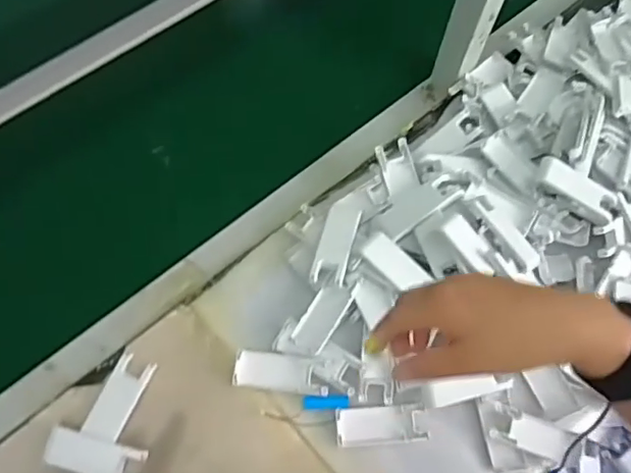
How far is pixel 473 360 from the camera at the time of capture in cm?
35.4

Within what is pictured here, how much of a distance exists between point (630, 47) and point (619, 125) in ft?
0.436

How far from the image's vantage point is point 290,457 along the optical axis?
60.5 cm

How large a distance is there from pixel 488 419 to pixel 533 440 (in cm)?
5.2

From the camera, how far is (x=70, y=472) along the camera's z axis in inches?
22.91

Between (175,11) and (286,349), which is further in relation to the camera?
(175,11)

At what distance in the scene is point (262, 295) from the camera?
2.171ft

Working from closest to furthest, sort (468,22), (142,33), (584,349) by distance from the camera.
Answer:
(584,349), (468,22), (142,33)

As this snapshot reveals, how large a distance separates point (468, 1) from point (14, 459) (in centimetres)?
69.1

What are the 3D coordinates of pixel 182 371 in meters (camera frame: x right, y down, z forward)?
(-0.148, 0.151, 0.637)

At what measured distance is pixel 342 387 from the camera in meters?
0.618

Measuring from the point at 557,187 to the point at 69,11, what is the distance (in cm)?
81.8

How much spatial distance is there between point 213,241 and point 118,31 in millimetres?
339

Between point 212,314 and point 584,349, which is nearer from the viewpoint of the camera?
point 584,349

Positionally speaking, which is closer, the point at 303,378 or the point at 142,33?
the point at 303,378

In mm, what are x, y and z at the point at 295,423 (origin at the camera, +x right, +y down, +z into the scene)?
(-22, 204, 615)

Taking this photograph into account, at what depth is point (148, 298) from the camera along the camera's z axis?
662 millimetres

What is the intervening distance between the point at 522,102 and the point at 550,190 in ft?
0.402

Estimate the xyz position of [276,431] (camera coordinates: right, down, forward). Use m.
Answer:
(-0.042, 0.212, 0.615)

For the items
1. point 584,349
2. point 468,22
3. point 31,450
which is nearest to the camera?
point 584,349

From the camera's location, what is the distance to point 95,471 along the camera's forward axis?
0.583 meters

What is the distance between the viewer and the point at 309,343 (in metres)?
0.627

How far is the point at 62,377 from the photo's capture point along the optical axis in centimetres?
63.0
